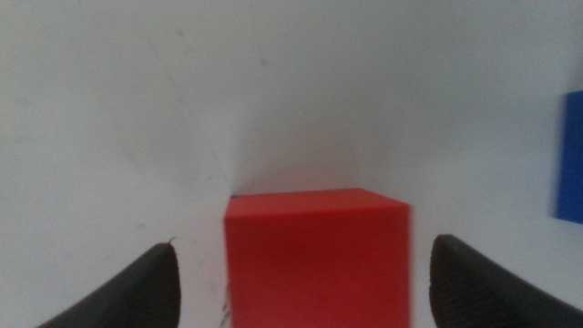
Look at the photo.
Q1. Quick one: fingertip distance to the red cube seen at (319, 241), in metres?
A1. About 0.008 metres.

